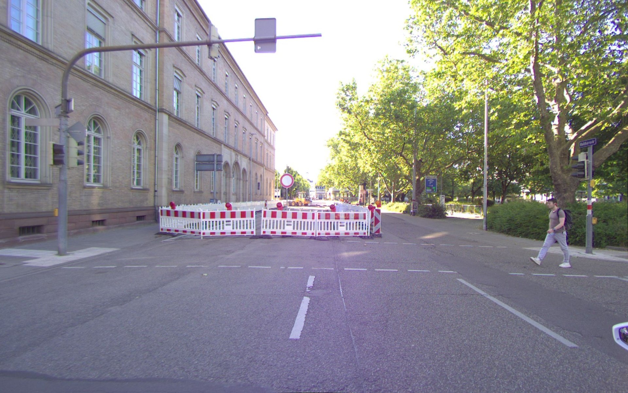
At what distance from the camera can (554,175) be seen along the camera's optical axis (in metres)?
13.0

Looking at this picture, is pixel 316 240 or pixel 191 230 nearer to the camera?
pixel 316 240

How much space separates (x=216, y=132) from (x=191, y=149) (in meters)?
5.43

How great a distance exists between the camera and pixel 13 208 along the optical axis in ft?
31.4

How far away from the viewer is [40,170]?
10.6 m

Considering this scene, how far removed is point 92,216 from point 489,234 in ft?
54.7

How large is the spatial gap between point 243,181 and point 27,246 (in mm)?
28091

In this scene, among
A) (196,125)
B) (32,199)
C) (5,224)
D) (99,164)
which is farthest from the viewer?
(196,125)

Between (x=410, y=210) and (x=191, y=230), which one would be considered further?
(x=410, y=210)

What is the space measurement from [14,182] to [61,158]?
7.67ft

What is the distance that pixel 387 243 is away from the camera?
36.2ft

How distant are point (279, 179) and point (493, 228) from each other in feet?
37.1

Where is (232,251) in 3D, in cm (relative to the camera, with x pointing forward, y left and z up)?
(865, 224, -136)

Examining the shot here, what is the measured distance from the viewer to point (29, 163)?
34.1ft

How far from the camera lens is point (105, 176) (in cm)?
1365

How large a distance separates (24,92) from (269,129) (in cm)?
4539

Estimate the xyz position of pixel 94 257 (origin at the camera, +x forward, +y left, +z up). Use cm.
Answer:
(797, 550, -140)

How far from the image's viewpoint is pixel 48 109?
1074cm

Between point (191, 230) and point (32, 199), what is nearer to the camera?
point (32, 199)

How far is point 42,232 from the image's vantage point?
1041 centimetres

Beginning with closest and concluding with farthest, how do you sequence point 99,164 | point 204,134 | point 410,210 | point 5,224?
point 5,224 < point 99,164 < point 204,134 < point 410,210

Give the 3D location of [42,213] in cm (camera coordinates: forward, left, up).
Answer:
(1045, 890, -44)

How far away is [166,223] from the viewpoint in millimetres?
13208
